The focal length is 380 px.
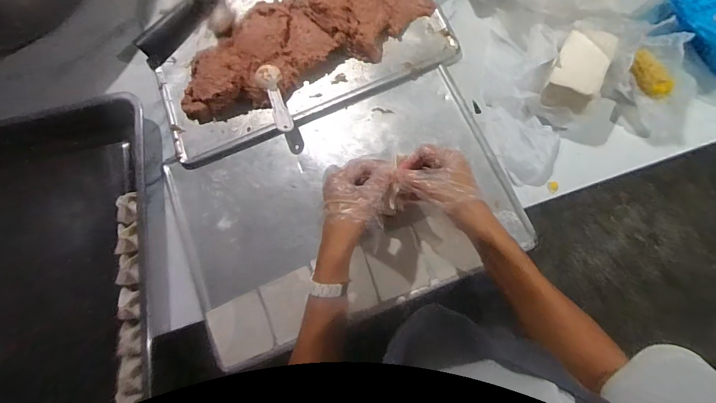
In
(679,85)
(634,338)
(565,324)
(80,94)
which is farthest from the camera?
(634,338)

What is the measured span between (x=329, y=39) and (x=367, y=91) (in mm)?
97

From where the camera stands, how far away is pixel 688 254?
3.652ft

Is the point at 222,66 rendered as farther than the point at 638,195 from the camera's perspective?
No

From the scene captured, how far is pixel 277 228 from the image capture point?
54.8 centimetres

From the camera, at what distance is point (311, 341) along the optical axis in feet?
1.372

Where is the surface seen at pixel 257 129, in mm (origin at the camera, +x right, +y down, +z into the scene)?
(-154, -111, 578)

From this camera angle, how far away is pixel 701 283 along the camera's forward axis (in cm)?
111.0

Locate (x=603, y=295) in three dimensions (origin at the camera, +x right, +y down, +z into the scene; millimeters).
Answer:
(734, 283, 1125)

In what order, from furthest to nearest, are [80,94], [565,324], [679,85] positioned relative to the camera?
[80,94] → [679,85] → [565,324]

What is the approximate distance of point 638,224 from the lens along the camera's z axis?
1114 mm

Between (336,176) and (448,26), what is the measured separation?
12.29 inches

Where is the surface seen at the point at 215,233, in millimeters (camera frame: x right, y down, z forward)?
(-210, 47, 552)

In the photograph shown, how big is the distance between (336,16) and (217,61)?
7.40 inches

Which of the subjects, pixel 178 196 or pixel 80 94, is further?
pixel 80 94

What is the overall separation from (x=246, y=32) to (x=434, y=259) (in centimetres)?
42.3

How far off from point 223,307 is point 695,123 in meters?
0.685

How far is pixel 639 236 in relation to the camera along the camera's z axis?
1.115 meters

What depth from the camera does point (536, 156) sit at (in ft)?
1.633

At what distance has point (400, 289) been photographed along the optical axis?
1.680 ft

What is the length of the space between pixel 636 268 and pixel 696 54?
81.3cm

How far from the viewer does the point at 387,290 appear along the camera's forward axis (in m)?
0.510

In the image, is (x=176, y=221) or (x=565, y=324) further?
(x=176, y=221)
